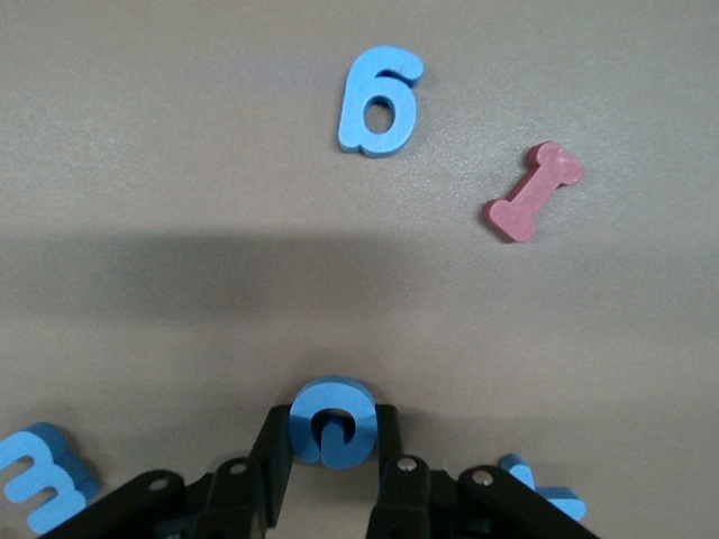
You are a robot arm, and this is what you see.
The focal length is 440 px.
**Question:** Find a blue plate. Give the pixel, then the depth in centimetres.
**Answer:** not found

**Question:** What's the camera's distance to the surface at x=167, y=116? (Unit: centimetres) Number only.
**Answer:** 14.4

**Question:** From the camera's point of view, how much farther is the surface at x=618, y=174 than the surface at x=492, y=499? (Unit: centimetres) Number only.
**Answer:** 4.4

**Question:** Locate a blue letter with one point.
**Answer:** x=329, y=422

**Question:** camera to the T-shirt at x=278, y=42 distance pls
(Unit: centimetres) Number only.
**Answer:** T-shirt not visible

